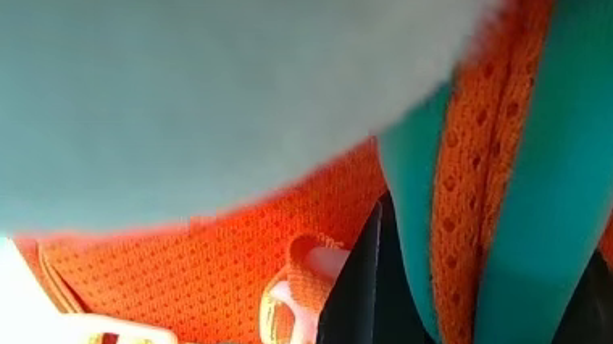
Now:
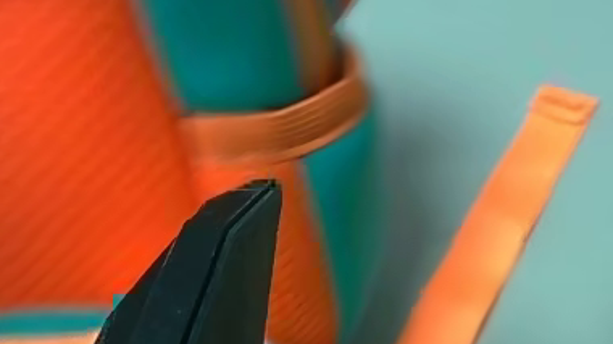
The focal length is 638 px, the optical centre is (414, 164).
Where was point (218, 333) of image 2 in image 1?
on the gripper
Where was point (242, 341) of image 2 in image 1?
on the gripper
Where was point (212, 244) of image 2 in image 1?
on the gripper
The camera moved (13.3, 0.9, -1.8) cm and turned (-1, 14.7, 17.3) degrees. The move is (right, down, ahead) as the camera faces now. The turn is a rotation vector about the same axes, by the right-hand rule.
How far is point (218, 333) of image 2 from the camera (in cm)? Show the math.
In image 1: it moves with the camera, so can't triangulate
Estimated depth ≈ 8.7 cm
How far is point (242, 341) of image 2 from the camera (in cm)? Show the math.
In image 1: it moves with the camera, so can't triangulate
Estimated depth ≈ 9.7 cm
